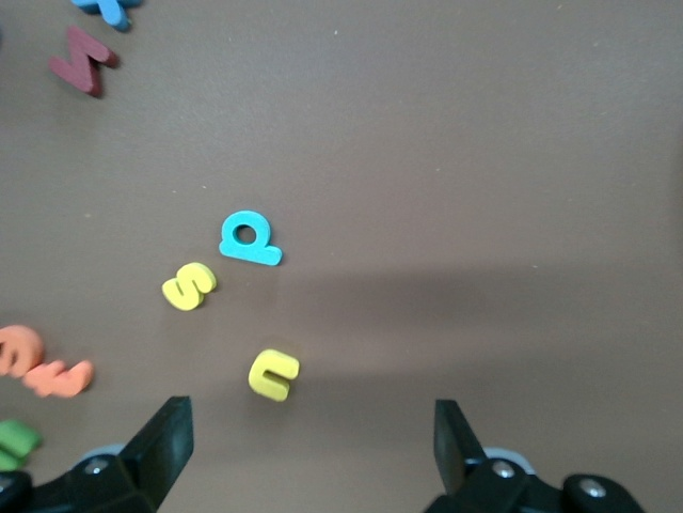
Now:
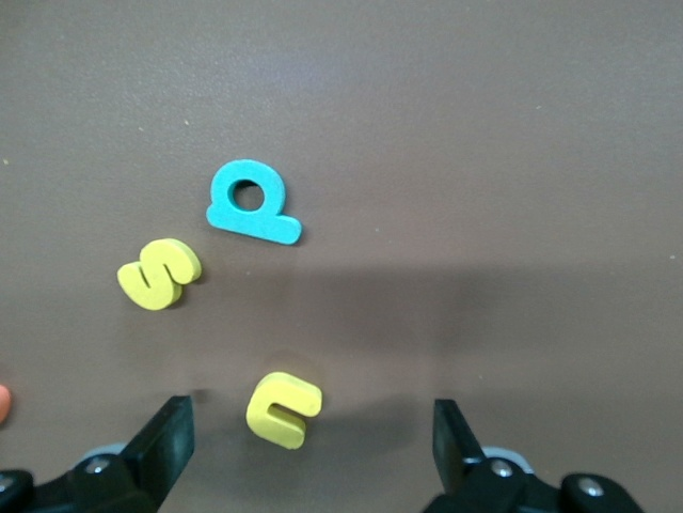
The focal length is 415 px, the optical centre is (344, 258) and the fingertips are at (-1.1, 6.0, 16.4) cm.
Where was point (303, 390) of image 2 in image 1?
[286, 361]
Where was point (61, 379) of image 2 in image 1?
[124, 357]
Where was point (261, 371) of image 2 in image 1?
[258, 349]
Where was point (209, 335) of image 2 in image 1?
[222, 325]
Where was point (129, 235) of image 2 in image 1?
[169, 261]
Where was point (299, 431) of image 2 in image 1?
[284, 388]
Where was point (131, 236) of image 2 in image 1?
[170, 261]
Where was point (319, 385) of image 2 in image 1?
[297, 357]
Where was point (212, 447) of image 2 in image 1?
[226, 401]
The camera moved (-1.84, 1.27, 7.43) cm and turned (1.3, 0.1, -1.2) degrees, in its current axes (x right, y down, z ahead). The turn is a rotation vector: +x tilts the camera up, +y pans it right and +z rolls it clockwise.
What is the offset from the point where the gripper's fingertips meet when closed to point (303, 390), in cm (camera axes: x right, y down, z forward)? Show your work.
Same point in image 1: (286, 361)
Lens distortion: small
With the camera's turn undone = (286, 361) rotated by (-1.3, -0.1, 1.2) degrees = (283, 370)
Disparity in x = 283 - 303 = -20 px
Pixels from centre = 283 - 344 = -61 px
Depth = (focal length · move right - pixels from centre · move ahead) / disparity = (415 · (-1.84) - (-61) · 7.43) / (-20) = (-763.6 - (-453.23)) / (-20) = -310.37 / (-20) = 15.5 cm
Right of the camera = (x - centre x) · depth / focal length = (303 - 344) · 15.5 / 415 = -1.5 cm
Down from the camera = (y - centre y) · depth / focal length = (390 - 258) · 15.5 / 415 = 4.9 cm
Offset = (right, down, depth) - fingertips = (-1.5, 4.9, 15.5) - (-1.1, 6.0, 16.4) = (-0.4, -1.1, -0.9) cm
Between the fingers? maybe
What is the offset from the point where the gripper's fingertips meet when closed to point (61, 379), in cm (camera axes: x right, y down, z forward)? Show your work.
Same point in image 1: (124, 357)
Lens distortion: small
With the camera's turn undone = (124, 357) rotated by (-1.3, -0.1, 1.2) degrees = (120, 362)
Disparity in x = 120 - 61 = 59 px
Pixels from centre = 120 - 344 = -224 px
Depth = (focal length · move right - pixels from centre · move ahead) / disparity = (415 · (-1.84) - (-224) · 7.43) / 59 = (-763.6 - (-1664.32)) / 59 = 900.72 / 59 = 15.3 cm
Right of the camera ≈ -10.6 cm
Down from the camera ≈ 4.5 cm
Offset = (right, down, depth) - fingertips = (-10.6, 4.5, 15.3) - (-1.1, 6.0, 16.4) = (-9.5, -1.5, -1.1) cm
Between the fingers? no
